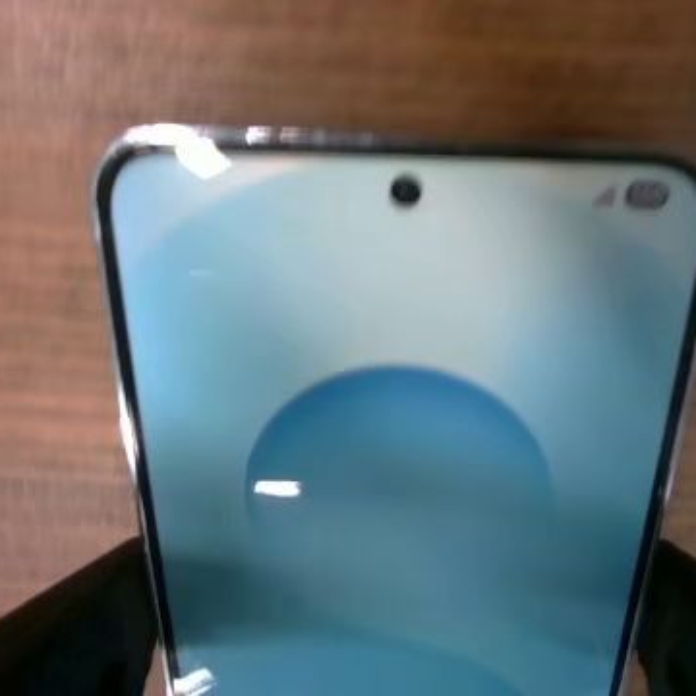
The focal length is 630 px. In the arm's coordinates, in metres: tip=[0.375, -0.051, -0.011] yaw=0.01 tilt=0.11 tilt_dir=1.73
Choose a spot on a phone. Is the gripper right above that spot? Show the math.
Phone: pixel (408, 310)
Spot straight below the gripper: (400, 571)
Gap right in the image: about 0.001 m
Gap up in the image: about 0.044 m
Image right, in the arm's axes = (cos(yaw), sin(yaw)) = (cos(0.01), sin(0.01)) = (1.000, 0.010)
Image up, in the arm's axes = (-sin(yaw), cos(yaw)) = (-0.010, 1.000)
Move = gap right * image right + gap up * image up = 0.001 * (1.000, 0.010) + 0.044 * (-0.010, 1.000) = (0.001, 0.044) m
Target = tip + move = (0.375, -0.051) + (0.001, 0.044) = (0.376, -0.007) m
Length of the move = sqrt(0.001^2 + 0.044^2) = 0.044 m
Lined up (within 0.02 m)? 0.044 >= 0.02, so no
